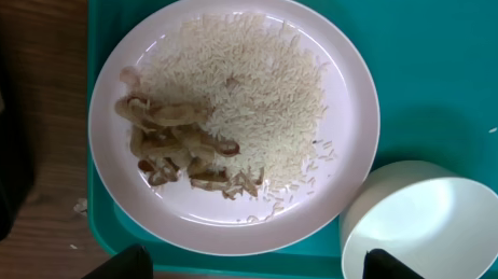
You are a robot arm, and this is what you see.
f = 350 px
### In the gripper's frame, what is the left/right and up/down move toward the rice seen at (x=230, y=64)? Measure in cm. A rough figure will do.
Left by 2 cm / up by 2 cm.

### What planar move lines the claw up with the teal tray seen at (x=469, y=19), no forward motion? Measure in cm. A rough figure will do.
Right by 14 cm / up by 4 cm.

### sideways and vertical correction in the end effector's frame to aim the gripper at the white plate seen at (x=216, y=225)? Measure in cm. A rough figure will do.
Left by 3 cm / down by 10 cm.

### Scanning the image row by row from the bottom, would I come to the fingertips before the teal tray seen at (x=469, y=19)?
Yes.

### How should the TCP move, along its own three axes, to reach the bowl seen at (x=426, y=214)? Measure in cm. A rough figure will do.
Right by 14 cm / down by 11 cm / forward by 16 cm.

